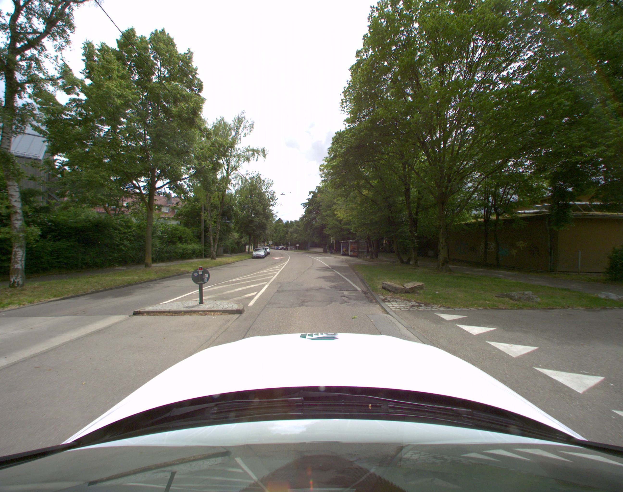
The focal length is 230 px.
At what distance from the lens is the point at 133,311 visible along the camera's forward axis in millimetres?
5520

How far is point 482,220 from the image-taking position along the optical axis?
71.9 ft

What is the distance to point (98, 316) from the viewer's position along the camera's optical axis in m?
5.09

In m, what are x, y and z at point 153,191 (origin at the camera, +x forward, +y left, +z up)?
(12.81, 8.93, 2.88)

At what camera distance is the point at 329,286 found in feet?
29.4

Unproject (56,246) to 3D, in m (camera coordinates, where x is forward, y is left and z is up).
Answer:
(10.91, 12.13, -0.08)

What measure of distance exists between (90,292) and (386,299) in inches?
377

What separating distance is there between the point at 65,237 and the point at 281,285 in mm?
11854

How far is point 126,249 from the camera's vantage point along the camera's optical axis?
1532 centimetres

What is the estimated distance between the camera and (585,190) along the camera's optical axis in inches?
482

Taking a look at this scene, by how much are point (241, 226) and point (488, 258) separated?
33.9m

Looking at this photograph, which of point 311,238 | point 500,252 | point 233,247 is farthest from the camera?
point 311,238

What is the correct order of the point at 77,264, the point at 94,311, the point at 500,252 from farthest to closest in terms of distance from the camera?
the point at 500,252, the point at 77,264, the point at 94,311

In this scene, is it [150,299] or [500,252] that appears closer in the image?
[150,299]

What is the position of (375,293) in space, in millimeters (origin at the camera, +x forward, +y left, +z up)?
(7302, -1863, -1503)

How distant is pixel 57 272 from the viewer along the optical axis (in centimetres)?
1133

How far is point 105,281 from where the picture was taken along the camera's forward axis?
911cm

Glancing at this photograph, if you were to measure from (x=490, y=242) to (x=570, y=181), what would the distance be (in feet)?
32.0

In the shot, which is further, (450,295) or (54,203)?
(54,203)

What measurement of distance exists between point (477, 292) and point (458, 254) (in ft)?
66.9

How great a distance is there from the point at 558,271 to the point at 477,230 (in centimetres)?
585

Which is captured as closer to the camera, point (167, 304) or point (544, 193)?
point (167, 304)

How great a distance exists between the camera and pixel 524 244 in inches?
685
